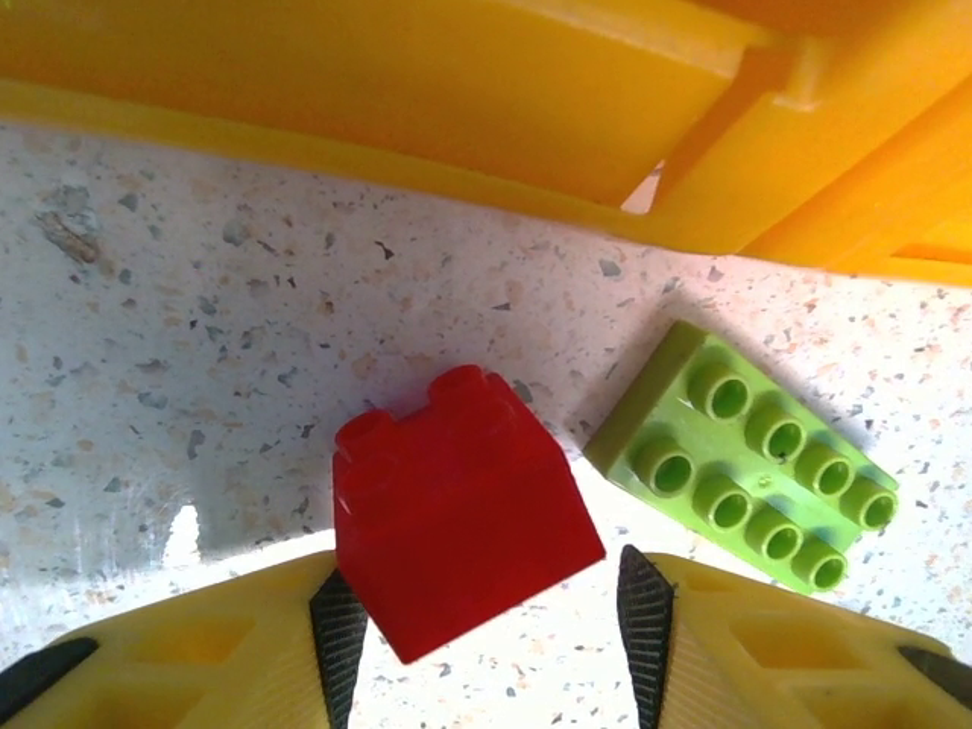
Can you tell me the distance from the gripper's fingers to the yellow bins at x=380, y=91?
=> Around 72 mm to the yellow bins at x=380, y=91.
